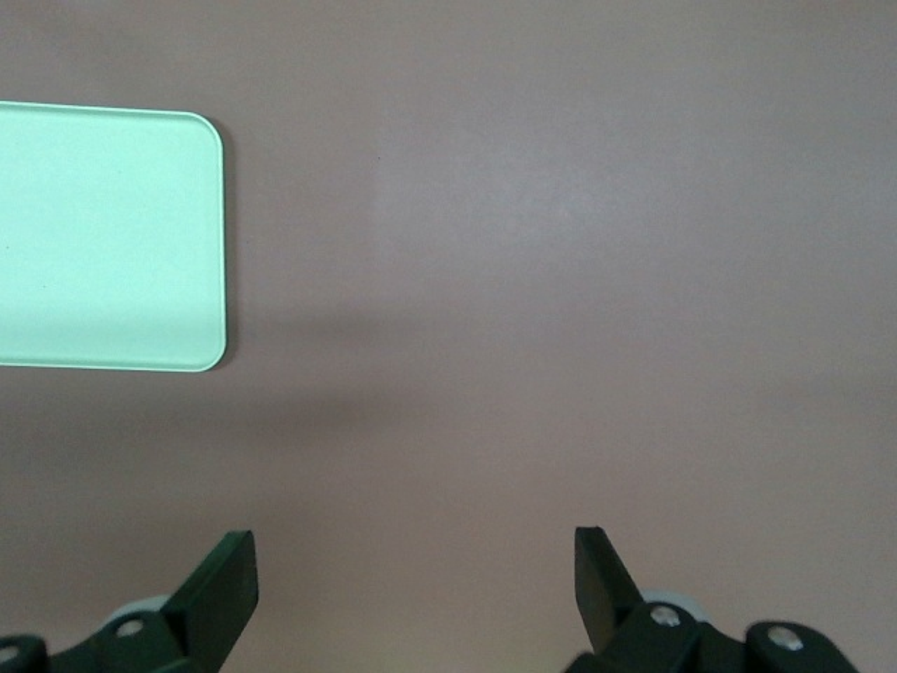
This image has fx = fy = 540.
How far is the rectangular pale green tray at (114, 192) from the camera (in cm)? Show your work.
Real size: about 26.6 cm
Opposite edges: (112, 110), (112, 368)
Apparent size = 368 - 110 = 258 px
Distance = focal length * real size / apparent size = 540 * 26.6 / 258 = 55.7 cm
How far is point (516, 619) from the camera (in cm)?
64.0
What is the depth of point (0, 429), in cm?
58.8
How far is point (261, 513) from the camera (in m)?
0.61
